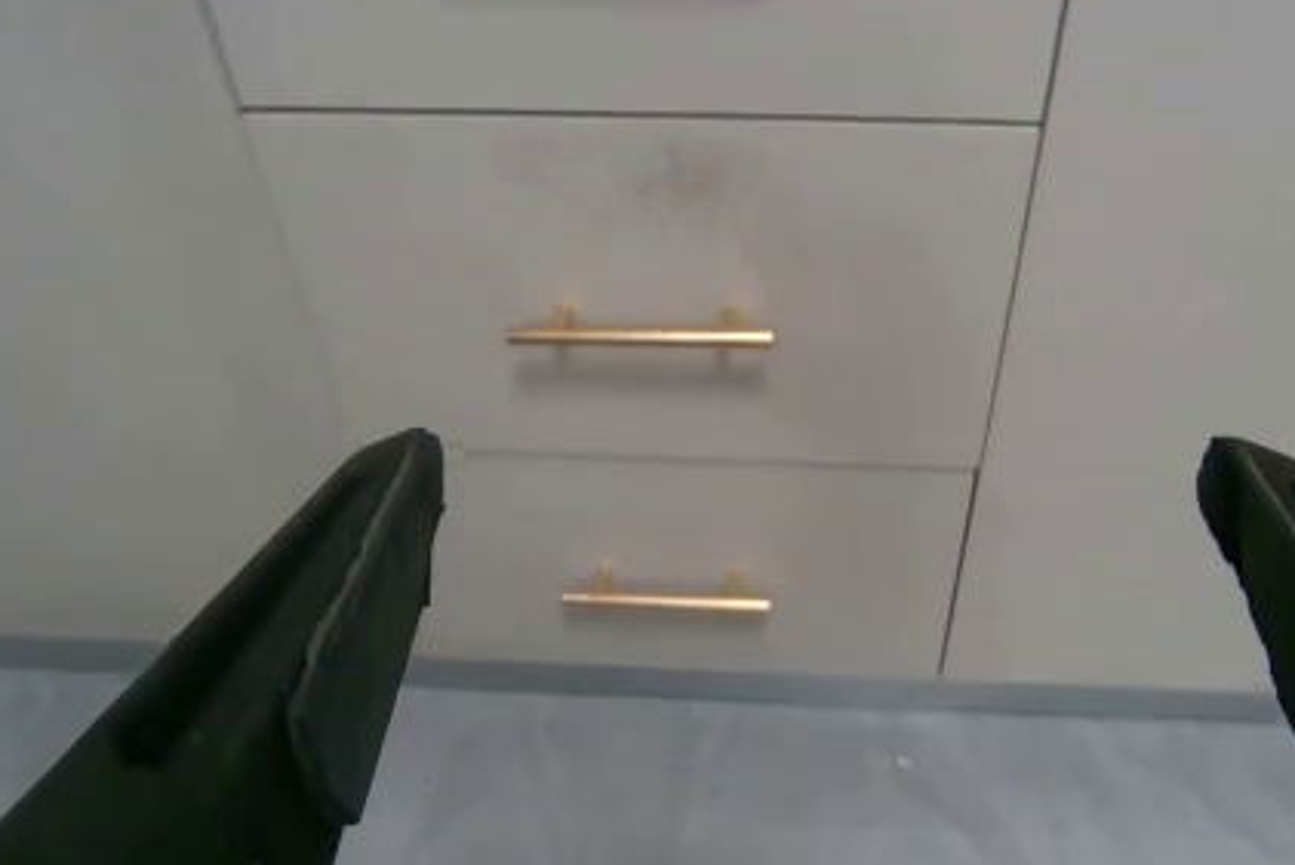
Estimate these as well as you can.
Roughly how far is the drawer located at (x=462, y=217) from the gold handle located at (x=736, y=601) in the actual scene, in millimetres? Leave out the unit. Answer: 308
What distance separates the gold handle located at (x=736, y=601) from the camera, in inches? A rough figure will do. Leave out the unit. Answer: 27
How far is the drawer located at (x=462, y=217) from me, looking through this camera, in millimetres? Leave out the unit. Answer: 532
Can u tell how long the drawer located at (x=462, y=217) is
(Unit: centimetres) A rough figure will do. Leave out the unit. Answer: 39
